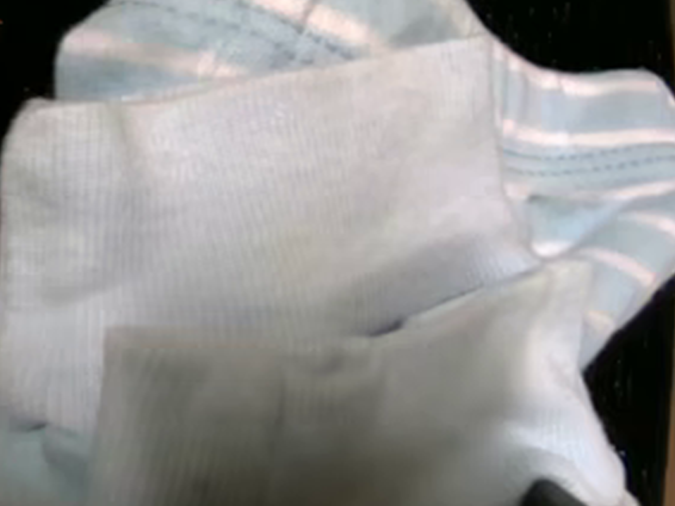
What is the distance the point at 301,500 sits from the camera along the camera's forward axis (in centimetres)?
9.0

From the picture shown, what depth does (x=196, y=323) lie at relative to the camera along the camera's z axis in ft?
0.30

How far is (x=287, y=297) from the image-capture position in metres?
0.10

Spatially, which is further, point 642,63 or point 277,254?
point 642,63

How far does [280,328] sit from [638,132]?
2.75 inches

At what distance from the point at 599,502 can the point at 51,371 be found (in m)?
0.07

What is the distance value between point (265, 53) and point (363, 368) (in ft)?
0.14

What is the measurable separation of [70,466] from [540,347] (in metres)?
0.06

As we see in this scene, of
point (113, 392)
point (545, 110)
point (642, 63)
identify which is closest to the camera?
point (113, 392)

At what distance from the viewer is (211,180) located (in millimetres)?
92

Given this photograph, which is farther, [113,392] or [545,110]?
[545,110]

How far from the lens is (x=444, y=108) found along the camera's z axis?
10.5 cm

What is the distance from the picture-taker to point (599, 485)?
9.6cm

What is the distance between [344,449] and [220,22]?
5.4 cm

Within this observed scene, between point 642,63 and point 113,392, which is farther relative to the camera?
point 642,63

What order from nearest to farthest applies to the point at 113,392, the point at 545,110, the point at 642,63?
the point at 113,392 < the point at 545,110 < the point at 642,63

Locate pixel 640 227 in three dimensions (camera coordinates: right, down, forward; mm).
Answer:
(47, -4, 124)

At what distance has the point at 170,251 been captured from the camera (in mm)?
90

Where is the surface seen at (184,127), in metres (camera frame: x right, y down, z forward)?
(-0.018, -0.015, 0.091)

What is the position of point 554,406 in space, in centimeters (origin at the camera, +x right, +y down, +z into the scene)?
(2.6, 1.9, 9.8)

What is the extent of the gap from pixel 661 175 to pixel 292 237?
66 mm

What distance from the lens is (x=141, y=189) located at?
3.50 inches

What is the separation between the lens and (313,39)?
100 millimetres
